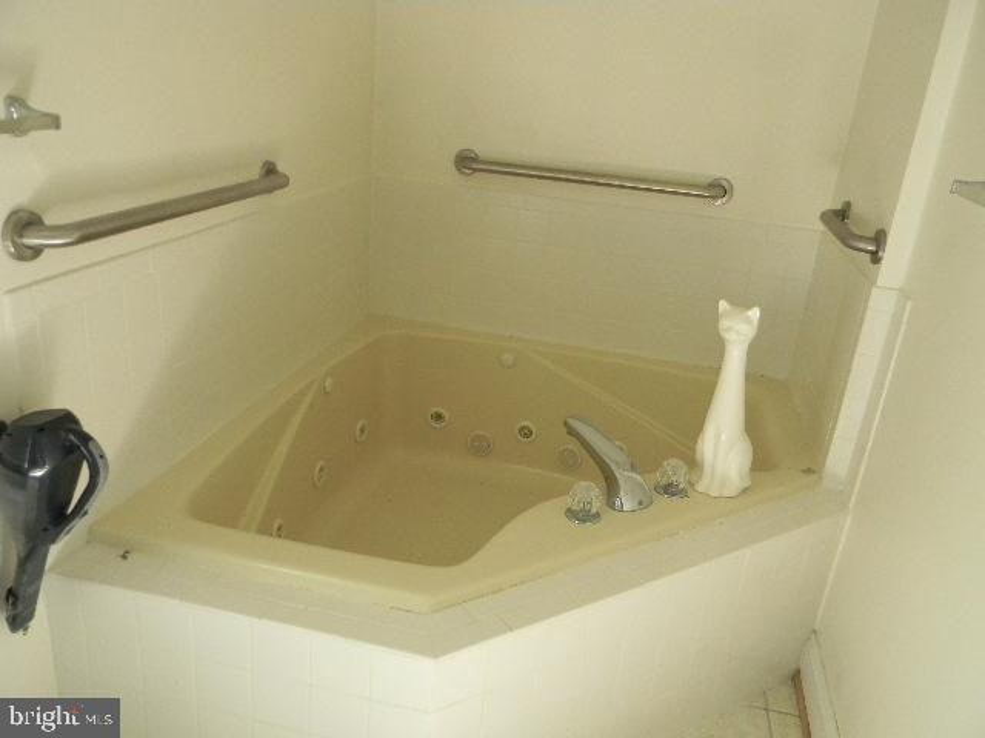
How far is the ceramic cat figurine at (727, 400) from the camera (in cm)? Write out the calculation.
Edges: (731, 303), (721, 497)
Physical size ≈ 34.0 cm
Apparent size = √((731 - 721)² + (497 - 303)²) = 194 px
Focal length ≈ 830 px
Distance from the camera = focal length · physical size / apparent size = 830 · 34.0 / 194 = 145.5 cm
